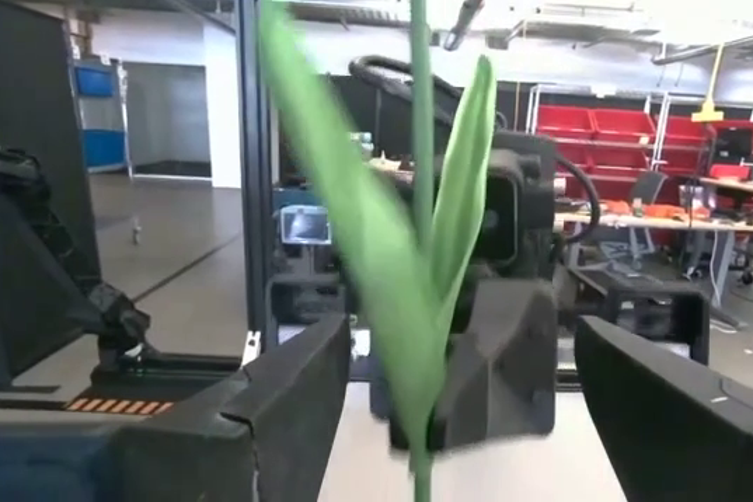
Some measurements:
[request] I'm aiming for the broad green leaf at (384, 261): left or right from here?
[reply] Left
